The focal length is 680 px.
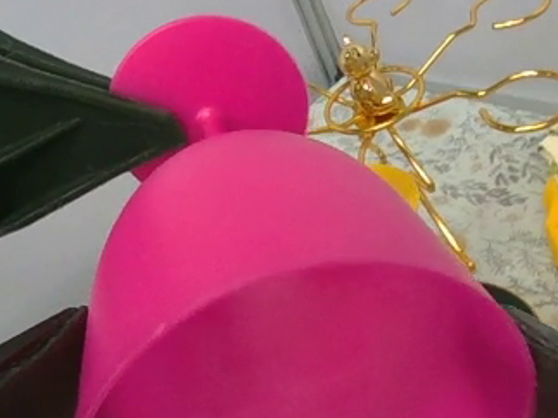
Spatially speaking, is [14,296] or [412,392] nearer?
[412,392]

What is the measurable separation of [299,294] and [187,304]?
0.063m

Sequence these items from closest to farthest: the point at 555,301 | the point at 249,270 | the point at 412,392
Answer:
the point at 249,270 → the point at 412,392 → the point at 555,301

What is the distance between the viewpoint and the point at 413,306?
5.66 inches

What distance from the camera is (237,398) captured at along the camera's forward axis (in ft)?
0.501

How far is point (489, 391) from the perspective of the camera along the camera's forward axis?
12.7 centimetres

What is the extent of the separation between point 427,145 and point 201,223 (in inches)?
30.43

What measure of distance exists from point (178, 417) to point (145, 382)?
0.035ft

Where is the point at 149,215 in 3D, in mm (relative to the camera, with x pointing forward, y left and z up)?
(134, 25, -1)

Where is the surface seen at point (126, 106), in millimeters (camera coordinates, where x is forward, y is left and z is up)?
(236, 52, 35)

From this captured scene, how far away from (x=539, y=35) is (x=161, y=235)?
0.772 metres

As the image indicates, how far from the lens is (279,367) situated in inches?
6.14

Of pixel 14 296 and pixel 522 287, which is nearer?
pixel 522 287

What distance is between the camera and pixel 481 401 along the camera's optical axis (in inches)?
5.08

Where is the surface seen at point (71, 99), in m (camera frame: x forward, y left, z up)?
(0.232, 0.070, 0.037)

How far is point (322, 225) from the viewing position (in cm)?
10.9

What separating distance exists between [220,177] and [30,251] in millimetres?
810

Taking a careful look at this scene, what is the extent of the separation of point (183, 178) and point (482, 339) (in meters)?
0.067

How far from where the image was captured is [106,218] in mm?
935

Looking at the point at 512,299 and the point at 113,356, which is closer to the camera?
the point at 113,356

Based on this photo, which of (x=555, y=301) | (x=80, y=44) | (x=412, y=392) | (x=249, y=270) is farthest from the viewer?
(x=80, y=44)

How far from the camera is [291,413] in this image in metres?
0.152

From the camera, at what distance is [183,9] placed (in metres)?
0.926
